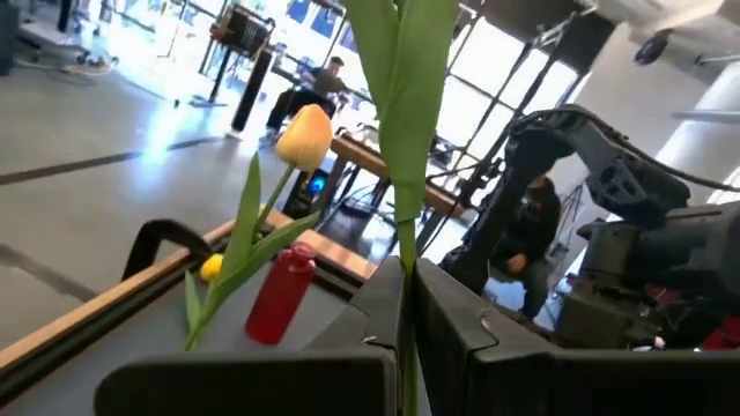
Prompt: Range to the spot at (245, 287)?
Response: About 0.55 meters

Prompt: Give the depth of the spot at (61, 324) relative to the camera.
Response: About 0.35 meters

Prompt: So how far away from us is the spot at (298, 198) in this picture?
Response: About 2.65 meters

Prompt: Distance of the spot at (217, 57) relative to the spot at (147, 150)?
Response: About 2.29 meters

